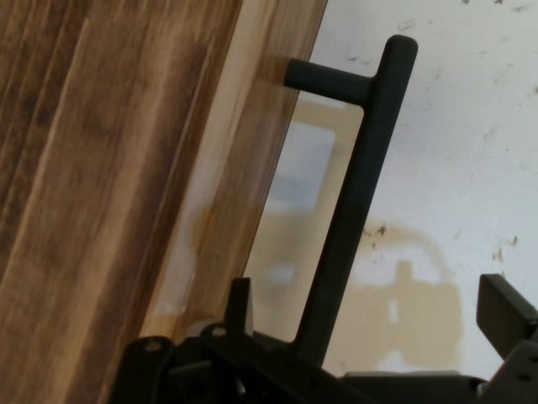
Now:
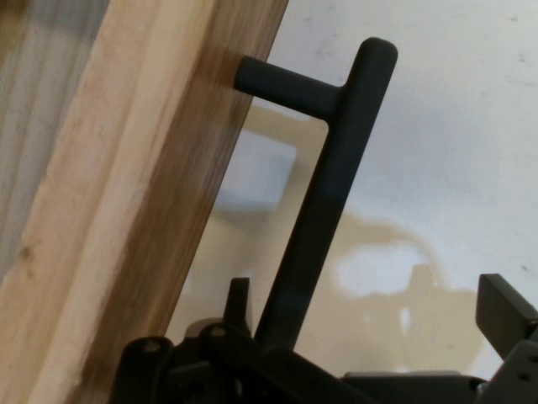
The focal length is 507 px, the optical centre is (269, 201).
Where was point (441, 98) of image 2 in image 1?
out of view
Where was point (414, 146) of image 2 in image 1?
out of view
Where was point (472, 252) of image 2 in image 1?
out of view
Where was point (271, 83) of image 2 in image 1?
moved
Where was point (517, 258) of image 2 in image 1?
out of view
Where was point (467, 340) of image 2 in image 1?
out of view
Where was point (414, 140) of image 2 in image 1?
out of view
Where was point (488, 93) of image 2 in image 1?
out of view
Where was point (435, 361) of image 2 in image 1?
out of view
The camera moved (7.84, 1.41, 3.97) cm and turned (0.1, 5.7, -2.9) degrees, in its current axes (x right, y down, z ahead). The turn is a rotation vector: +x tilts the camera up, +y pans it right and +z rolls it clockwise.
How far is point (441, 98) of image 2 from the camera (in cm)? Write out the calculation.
Same point in image 1: out of view, so can't triangulate
Estimated depth ≈ 25.8 cm
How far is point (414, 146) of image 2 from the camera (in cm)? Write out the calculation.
Same point in image 1: out of view, so can't triangulate
Estimated depth ≈ 25.7 cm
